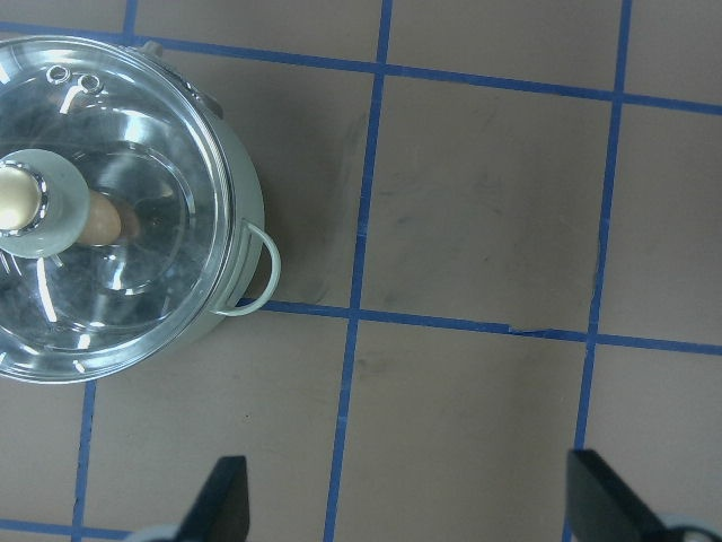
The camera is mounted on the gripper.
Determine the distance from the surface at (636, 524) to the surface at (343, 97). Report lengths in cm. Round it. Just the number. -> 46
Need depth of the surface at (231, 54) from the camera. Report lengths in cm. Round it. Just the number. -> 50
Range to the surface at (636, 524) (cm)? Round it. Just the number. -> 11
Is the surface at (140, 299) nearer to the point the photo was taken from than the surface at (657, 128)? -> Yes
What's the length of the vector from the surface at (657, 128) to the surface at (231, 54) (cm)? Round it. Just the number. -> 42
